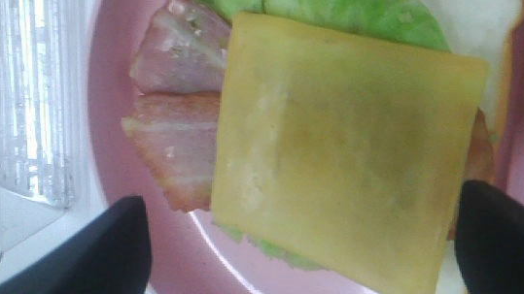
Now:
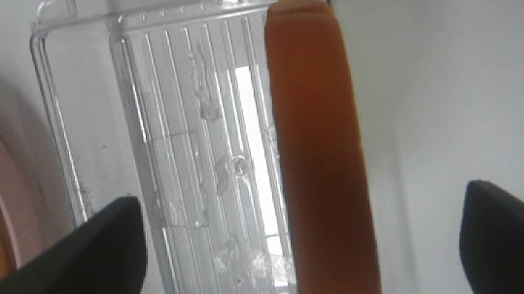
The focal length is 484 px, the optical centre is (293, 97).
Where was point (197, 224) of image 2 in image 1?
out of view
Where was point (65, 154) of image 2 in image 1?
out of view
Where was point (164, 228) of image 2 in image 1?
out of view
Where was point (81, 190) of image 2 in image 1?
out of view
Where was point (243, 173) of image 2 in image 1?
out of view
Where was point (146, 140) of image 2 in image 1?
out of view
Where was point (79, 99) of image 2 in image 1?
out of view
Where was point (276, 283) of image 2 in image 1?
out of view
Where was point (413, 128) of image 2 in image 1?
out of view
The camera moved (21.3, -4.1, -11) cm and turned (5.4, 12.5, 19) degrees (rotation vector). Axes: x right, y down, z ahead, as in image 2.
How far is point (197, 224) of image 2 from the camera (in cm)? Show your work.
In image 1: out of view, so can't triangulate
Depth ≈ 27.6 cm
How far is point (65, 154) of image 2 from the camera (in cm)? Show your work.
In image 1: out of view, so can't triangulate
Depth ≈ 27.9 cm
